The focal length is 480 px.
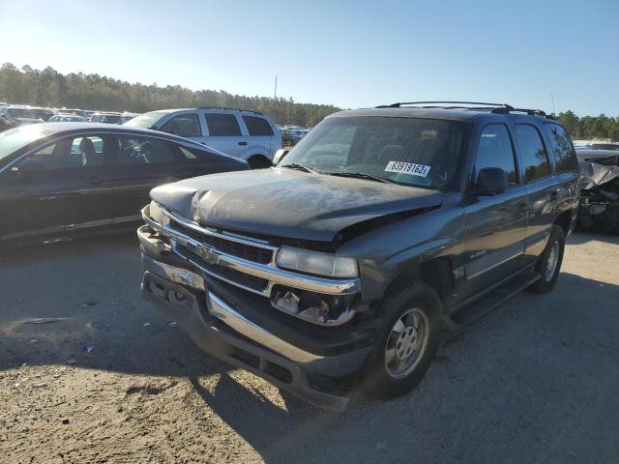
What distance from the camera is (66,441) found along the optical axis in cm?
269

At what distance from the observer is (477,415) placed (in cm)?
320

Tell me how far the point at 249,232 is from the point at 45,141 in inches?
166

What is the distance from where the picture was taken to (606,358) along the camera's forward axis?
417cm

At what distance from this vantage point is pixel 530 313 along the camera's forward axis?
5.06 m

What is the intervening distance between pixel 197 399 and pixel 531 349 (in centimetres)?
289

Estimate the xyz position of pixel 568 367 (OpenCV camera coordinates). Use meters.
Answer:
(2.11, 1.11, 3.94)

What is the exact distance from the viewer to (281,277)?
263 centimetres

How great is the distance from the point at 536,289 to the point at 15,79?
276 ft

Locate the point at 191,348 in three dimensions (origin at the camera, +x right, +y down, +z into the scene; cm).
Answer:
(-93, 92, 381)

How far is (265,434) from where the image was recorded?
112 inches

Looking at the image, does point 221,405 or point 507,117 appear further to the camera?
point 507,117

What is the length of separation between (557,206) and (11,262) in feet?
20.3

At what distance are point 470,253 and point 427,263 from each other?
61 cm

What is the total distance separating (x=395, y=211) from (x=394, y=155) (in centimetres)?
100

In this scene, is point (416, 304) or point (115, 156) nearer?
point (416, 304)

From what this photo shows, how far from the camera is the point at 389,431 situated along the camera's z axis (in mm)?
2957

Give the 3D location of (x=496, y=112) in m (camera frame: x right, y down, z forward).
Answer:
(1.68, -1.07, 4.34)

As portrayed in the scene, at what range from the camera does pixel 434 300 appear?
126 inches

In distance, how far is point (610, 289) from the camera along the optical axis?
20.0 feet

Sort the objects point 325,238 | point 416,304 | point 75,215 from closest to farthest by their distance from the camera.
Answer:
point 325,238, point 416,304, point 75,215

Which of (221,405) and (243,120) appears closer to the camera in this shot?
(221,405)

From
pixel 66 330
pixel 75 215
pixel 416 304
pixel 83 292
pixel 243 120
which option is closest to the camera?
pixel 416 304
